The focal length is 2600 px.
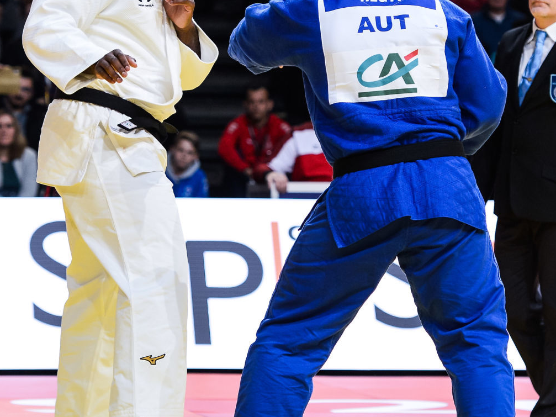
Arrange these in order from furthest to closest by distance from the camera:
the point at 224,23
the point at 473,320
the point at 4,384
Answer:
the point at 224,23
the point at 4,384
the point at 473,320

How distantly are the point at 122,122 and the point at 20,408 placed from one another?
11.4 feet

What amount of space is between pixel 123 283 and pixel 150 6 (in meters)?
0.94

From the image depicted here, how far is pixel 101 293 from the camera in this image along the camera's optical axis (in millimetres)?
8634

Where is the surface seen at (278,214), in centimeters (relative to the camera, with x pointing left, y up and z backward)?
(0, -4, -1512)

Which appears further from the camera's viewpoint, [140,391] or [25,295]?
[25,295]

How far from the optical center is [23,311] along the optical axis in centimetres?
1403

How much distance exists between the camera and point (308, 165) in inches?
732

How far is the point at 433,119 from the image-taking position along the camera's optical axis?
771 cm

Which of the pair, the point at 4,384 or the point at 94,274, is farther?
the point at 4,384

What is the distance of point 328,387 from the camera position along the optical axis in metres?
13.5

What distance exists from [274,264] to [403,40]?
720 cm

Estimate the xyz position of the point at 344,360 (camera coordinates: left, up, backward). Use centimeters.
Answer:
(-37, -84, -1432)

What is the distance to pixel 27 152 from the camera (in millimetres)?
18876

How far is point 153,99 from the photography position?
28.1 feet

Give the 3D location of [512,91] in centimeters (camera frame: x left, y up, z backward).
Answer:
(-98, 49, -1089)

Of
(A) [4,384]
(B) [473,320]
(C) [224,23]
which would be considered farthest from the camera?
(C) [224,23]

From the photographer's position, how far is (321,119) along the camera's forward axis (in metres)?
7.85

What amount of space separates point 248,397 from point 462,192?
0.86m

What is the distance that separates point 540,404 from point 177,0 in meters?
2.75

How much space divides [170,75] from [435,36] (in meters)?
1.28

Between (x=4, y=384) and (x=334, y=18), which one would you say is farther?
(x=4, y=384)

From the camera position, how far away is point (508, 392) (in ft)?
24.4
